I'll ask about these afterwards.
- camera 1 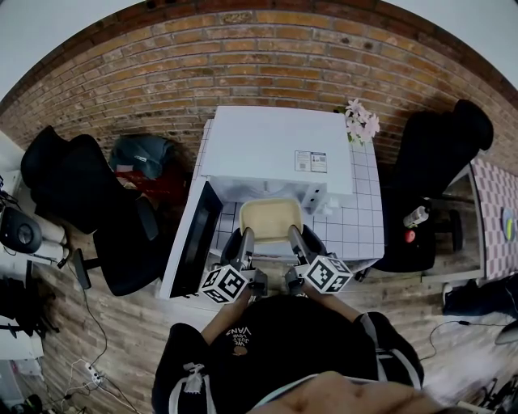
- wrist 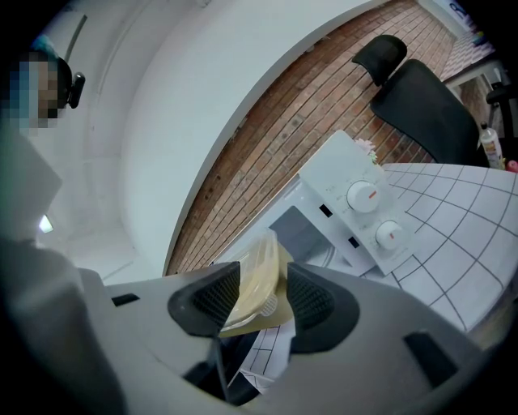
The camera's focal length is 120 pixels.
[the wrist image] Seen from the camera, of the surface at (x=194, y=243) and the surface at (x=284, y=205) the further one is the surface at (x=194, y=243).
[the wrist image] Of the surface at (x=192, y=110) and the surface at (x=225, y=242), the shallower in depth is the surface at (x=192, y=110).
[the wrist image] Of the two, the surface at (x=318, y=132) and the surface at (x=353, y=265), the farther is the surface at (x=318, y=132).
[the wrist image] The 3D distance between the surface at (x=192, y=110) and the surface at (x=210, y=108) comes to 5.5 inches.
